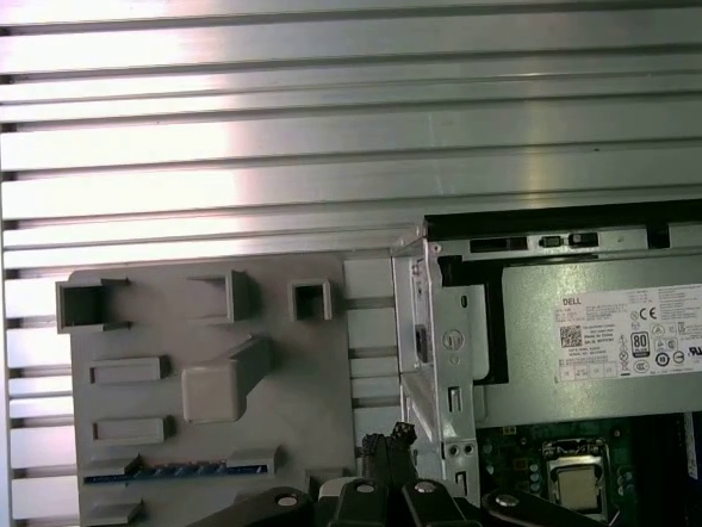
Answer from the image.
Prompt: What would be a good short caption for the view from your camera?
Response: Open desktop computer beside a grey fixture

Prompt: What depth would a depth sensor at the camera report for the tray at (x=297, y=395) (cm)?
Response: 37.1 centimetres

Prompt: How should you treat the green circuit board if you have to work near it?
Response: Avoid pressing or scraping it, since its exposed components are easily damaged.

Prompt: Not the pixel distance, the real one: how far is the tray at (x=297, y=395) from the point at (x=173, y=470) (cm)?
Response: 10.8 centimetres

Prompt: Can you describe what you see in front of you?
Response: I'm looking at a ribbed metal surface with a grey molded fixture on the left and an opened computer case on the right. Inside the case are a metal unit with a white printed label and a green circuit board with a processor. My dark gripper fingers show at the bottom edge.

